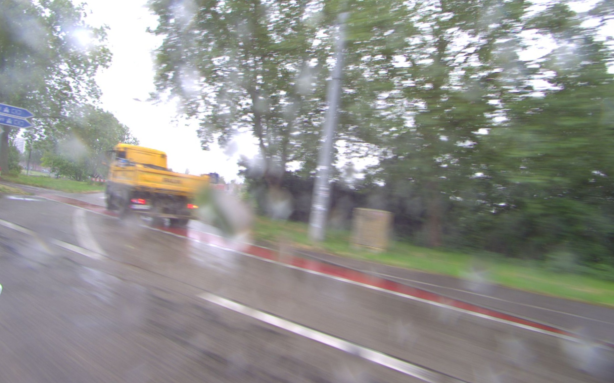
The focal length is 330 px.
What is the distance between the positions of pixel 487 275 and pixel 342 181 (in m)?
13.3

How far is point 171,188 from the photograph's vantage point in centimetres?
1142

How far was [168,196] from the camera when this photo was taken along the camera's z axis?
39.1ft

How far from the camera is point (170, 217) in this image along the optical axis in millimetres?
11644

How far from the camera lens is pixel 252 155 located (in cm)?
2614

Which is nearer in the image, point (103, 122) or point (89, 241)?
point (89, 241)

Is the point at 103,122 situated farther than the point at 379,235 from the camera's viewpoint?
Yes

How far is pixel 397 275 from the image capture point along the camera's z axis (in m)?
8.69

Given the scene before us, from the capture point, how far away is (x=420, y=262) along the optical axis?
32.8 feet

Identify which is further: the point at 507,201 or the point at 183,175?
the point at 507,201

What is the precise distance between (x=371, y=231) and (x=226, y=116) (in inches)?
520

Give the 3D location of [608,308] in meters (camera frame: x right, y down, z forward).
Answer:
(6.68, 2.49, 7.15)

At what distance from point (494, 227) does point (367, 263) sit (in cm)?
934

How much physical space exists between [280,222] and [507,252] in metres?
11.0

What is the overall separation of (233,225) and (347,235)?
513 centimetres

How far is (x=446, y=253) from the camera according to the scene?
13.3m

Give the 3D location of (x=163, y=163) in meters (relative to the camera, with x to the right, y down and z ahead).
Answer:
(-6.79, -1.27, 15.91)

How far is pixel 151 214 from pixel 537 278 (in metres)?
12.4

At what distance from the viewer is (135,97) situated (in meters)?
19.9

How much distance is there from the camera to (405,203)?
19.0 metres

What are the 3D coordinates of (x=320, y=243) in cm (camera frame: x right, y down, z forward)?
(48, 183, 1202)

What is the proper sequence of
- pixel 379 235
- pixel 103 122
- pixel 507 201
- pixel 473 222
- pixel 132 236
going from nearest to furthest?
pixel 132 236, pixel 379 235, pixel 473 222, pixel 507 201, pixel 103 122

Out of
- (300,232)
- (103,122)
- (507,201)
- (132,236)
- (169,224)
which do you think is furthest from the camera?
(103,122)
